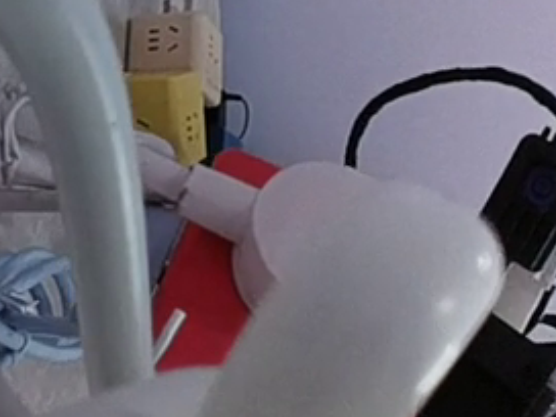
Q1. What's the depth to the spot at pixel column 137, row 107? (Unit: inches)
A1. About 16.7 inches.

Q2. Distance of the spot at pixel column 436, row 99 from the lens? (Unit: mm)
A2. The camera is 781 millimetres from the spot at pixel column 436, row 99.

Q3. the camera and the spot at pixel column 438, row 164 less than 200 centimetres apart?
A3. Yep

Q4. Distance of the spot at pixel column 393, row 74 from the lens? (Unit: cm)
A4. It's about 78.8 centimetres away.

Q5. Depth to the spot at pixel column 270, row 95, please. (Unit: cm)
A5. I'd say 81.3 centimetres.

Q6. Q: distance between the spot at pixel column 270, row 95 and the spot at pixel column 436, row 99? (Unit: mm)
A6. That's roughly 187 millimetres.

